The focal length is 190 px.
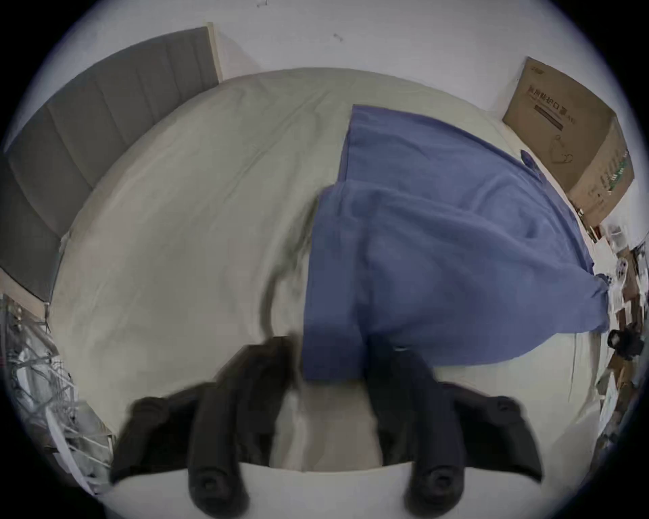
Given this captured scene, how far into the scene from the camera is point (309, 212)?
0.151 metres

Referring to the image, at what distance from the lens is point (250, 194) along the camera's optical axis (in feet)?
0.529

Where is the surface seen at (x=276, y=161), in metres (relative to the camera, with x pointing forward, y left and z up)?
(0.184, 0.052, 0.106)

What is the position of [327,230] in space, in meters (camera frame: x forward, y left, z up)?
(0.141, -0.002, 0.022)

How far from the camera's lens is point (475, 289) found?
5.81 inches

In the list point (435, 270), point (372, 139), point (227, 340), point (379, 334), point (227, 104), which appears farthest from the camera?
point (227, 104)

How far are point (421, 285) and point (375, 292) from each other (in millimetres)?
43

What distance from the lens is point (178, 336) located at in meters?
0.104

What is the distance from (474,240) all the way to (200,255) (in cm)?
26.3

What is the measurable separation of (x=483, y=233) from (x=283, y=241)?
0.684 feet

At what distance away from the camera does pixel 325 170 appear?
176 mm

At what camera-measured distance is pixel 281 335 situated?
0.364 ft

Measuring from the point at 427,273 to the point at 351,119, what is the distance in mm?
246

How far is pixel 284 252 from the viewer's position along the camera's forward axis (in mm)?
134

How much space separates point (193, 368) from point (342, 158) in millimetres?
229

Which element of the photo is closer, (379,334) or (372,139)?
(379,334)

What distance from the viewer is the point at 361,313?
0.144 metres

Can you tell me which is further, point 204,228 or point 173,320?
point 204,228

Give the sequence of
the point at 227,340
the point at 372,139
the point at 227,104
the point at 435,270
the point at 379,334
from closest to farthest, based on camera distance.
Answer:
the point at 227,340, the point at 379,334, the point at 435,270, the point at 372,139, the point at 227,104

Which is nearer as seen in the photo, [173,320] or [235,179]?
[173,320]

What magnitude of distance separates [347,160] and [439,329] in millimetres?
185

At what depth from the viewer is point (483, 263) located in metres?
0.157

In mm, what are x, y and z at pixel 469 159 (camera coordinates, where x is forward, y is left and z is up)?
(212, -220, 154)
